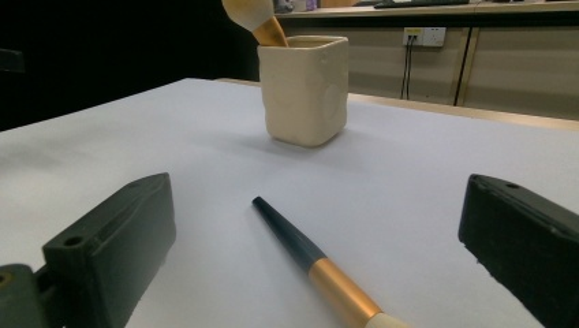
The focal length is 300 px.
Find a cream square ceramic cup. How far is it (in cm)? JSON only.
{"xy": [302, 69], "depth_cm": 28.9}
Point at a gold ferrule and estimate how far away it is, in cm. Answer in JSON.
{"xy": [352, 304], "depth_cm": 14.6}
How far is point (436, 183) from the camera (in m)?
0.26
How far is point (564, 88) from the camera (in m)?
1.14
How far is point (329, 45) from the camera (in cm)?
29.0
